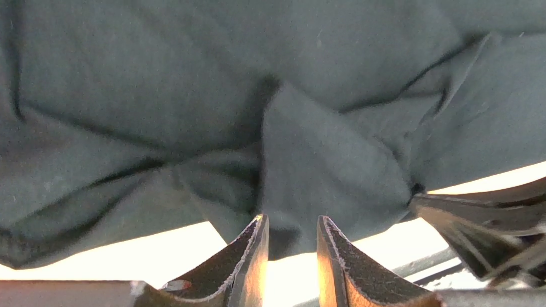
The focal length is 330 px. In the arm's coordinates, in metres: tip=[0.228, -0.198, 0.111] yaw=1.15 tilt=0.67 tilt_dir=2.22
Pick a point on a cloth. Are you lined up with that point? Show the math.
Cloth: pixel (173, 114)
Going straight down, the gripper lands at: (246, 172)
Gap right in the picture: about -0.046 m
Gap up in the picture: about 0.042 m
Picture right, in the arm's axes = (cos(yaw), sin(yaw)) = (cos(1.15), sin(1.15)) = (0.408, 0.913)
Picture up, in the arm's axes = (-sin(yaw), cos(yaw)) = (-0.913, 0.408)
Move = gap right * picture right + gap up * picture up = -0.046 * (0.408, 0.913) + 0.042 * (-0.913, 0.408) = (-0.057, -0.025) m
New position = tip + move = (0.228, -0.198) + (-0.057, -0.025) = (0.171, -0.223) m
Distance to move = sqrt((-0.057)^2 + (-0.025)^2) = 0.062 m
Lined up (within 0.02 m)? 0.062 >= 0.02, so no
